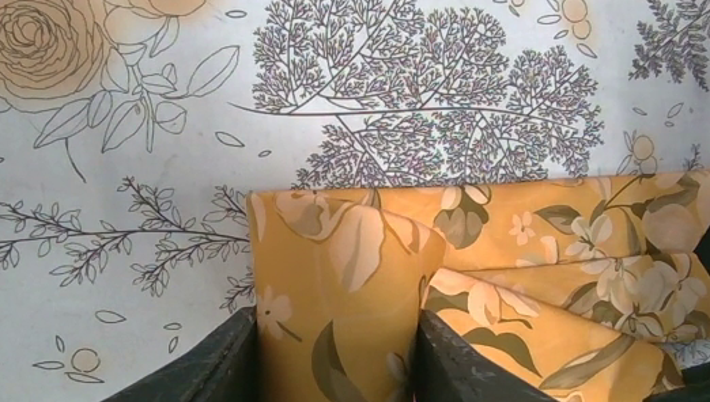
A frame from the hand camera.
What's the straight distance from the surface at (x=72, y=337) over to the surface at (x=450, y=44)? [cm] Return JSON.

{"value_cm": 15.1}

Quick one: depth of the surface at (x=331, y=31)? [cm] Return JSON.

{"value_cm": 18.8}

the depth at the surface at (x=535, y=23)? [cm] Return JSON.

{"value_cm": 21.4}

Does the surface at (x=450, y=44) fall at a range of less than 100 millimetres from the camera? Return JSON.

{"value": false}

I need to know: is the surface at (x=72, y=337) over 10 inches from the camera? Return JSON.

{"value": false}

